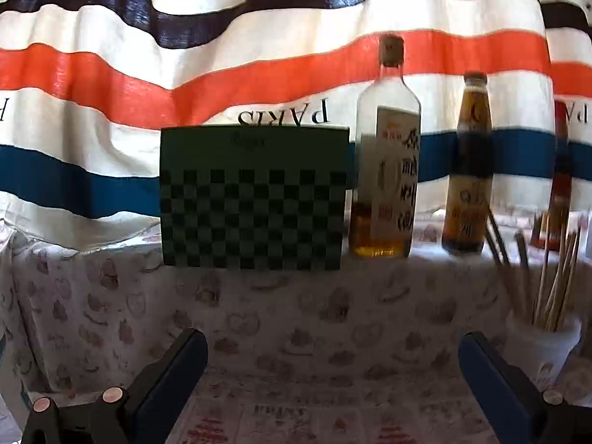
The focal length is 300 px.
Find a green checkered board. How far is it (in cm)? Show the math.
Location: (255, 198)
Edges: (251, 269), (256, 124)
Apparent size = √((256 − 251)² + (269 − 124)²) = 145 px
Actual size ≈ 12.9 cm
Depth = focal length × actual size ÷ apparent size = 300 × 12.9 ÷ 145 = 26.7 cm
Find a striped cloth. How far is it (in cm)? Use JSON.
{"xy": [235, 67], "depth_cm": 28.6}
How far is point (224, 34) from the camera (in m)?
0.264
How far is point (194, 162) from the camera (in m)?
0.236
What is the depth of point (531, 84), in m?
0.274
